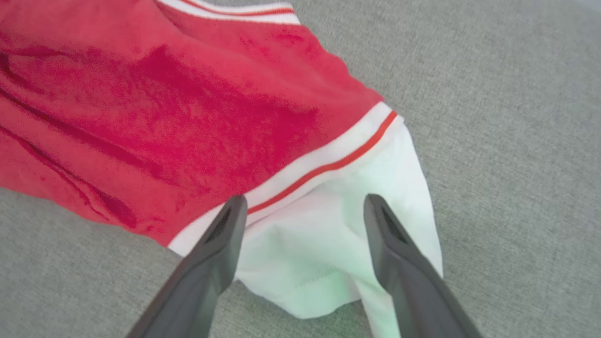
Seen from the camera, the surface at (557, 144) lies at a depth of 17.7 cm.
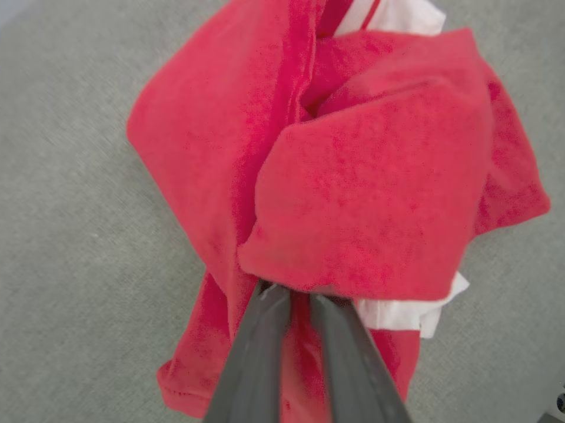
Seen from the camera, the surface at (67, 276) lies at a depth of 16.8 cm.
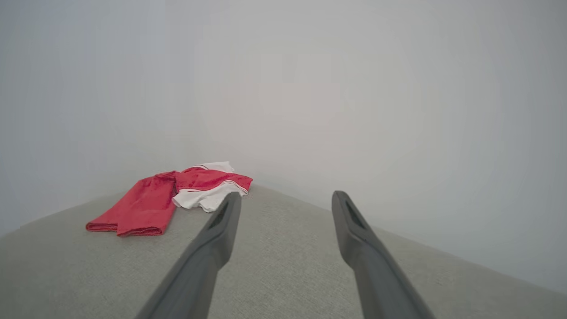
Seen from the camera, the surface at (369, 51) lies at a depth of 50.9 cm.
